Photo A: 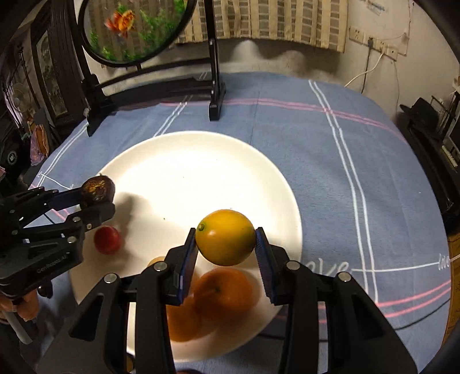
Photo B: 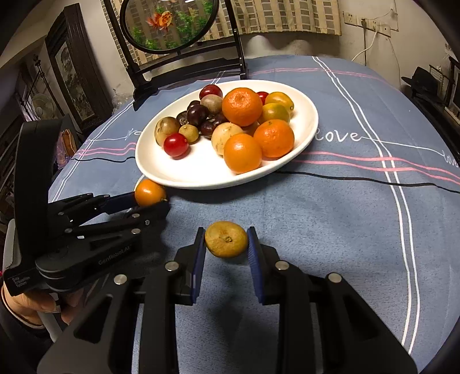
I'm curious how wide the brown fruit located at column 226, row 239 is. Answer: 2.6 centimeters
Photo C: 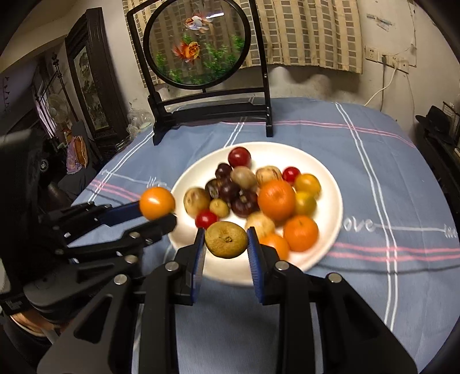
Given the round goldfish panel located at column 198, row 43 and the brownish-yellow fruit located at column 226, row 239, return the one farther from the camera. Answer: the round goldfish panel
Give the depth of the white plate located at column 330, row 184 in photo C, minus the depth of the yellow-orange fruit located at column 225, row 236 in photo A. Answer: 13.1 centimeters
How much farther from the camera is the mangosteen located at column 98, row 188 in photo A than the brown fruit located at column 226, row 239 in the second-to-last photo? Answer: 3.2 centimeters
